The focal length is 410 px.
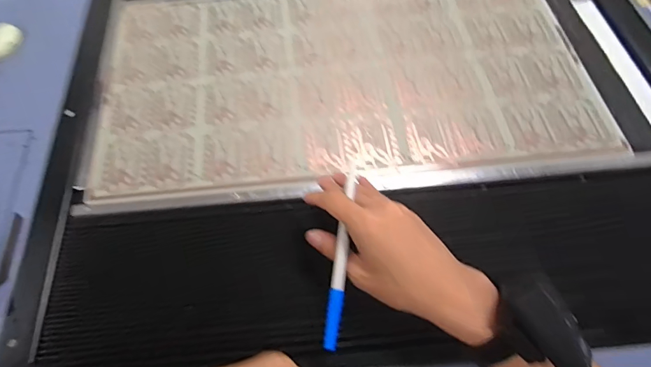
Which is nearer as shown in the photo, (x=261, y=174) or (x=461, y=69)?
(x=261, y=174)

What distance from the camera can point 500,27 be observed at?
0.585m

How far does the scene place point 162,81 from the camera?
52.5cm

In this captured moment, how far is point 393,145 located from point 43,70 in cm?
49.2

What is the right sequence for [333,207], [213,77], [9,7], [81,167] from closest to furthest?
1. [333,207]
2. [81,167]
3. [213,77]
4. [9,7]

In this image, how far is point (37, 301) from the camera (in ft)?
1.288

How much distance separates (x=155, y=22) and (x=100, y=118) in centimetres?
17.5

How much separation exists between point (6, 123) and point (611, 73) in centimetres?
77.7

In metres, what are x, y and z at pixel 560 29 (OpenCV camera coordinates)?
(0.316, -0.210, 0.579)

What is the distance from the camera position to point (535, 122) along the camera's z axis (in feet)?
1.662

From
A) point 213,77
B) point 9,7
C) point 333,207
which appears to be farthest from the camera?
point 9,7

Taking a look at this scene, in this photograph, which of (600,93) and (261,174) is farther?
(600,93)

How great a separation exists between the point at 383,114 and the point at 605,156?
24.9cm

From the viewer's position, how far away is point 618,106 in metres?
0.525

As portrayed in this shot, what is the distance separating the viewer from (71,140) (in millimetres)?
486

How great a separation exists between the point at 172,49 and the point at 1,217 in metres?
0.299

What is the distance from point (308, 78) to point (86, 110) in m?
0.296

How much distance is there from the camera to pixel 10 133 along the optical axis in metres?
0.482

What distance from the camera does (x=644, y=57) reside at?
0.559 metres

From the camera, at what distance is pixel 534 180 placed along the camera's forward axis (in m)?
0.477

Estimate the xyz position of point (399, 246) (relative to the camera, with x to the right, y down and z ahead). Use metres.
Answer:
(0.057, 0.049, 0.328)

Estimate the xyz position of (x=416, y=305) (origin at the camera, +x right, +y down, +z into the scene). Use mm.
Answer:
(70, 95, 330)
